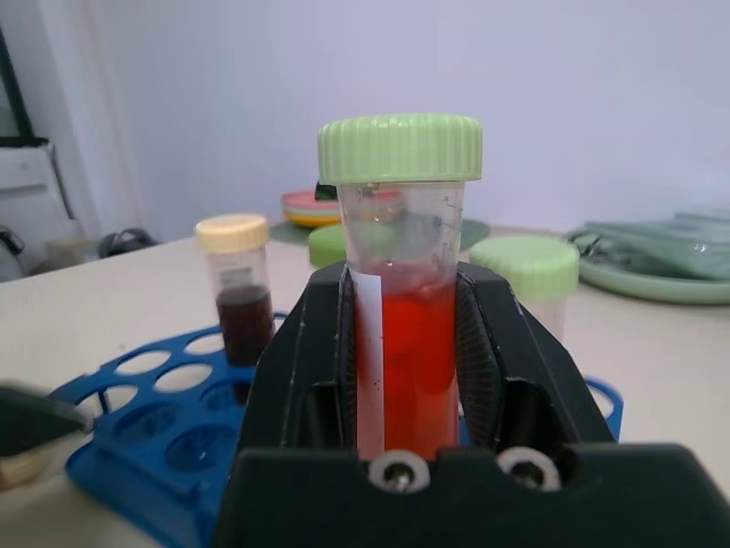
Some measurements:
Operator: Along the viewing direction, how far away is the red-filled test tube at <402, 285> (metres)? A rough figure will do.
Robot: Somewhere near 0.09 metres.
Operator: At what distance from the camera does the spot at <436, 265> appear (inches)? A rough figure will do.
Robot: The spot at <436, 265> sits about 3 inches away.
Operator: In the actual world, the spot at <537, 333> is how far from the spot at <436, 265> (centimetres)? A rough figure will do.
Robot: They're about 2 centimetres apart.
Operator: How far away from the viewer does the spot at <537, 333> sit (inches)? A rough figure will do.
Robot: About 3 inches from the camera.
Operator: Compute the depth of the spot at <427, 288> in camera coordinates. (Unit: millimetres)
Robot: I'd say 86 millimetres.
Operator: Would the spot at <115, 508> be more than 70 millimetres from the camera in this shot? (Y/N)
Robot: Y
